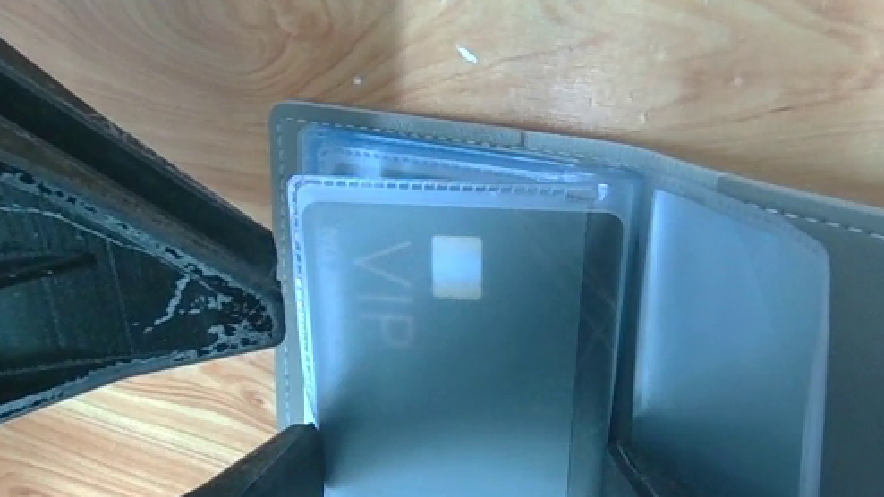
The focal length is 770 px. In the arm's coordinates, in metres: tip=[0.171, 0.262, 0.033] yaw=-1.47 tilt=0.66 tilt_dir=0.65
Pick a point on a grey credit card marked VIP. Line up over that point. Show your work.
Grey credit card marked VIP: pixel (457, 415)
Going straight down, the gripper lands at: (460, 447)
Gap right in the picture ≈ 0.002 m
Gap up in the picture ≈ 0.009 m
Picture right, in the arm's axes = (cos(yaw), sin(yaw)) = (cos(-1.47), sin(-1.47)) = (0.101, -0.995)
Picture up, in the arm's axes = (-sin(yaw), cos(yaw)) = (0.995, 0.101)
Move = gap right · picture right + gap up · picture up = 0.002 · (0.101, -0.995) + 0.009 · (0.995, 0.101) = (0.009, -0.001) m
Target = tip + move = (0.171, 0.262) + (0.009, -0.001) = (0.180, 0.261) m
Length of the move = √(0.009² + (-0.001)²) = 0.009 m
Lined up before moving (within 0.02 m)? 0.009 < 0.02, so yes
